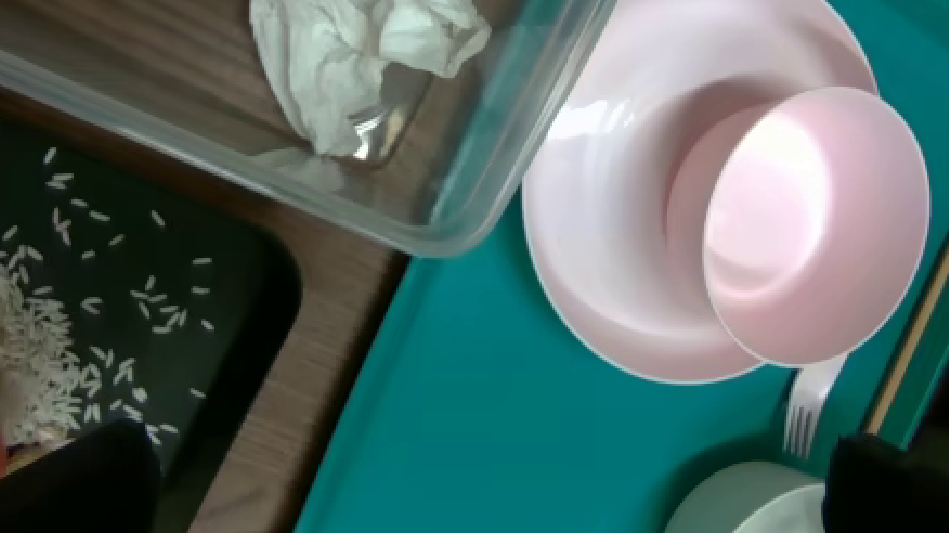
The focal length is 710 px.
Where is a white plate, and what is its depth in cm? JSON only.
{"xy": [724, 37], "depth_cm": 31.7}
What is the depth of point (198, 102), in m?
0.26
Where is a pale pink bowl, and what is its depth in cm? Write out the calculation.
Pixel: (802, 183)
Edge pixels: (715, 309), (902, 122)
Span in the image = √((902 − 715)² + (309 − 122)²) = 264 px
True span ≈ 11.6 cm
Distance from the camera = focal length × true span / span in the image = 710 × 11.6 / 264 = 31.2 cm
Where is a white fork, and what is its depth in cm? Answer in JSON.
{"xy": [807, 425], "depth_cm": 36.7}
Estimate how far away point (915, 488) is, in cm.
7.7
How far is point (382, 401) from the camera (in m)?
0.30
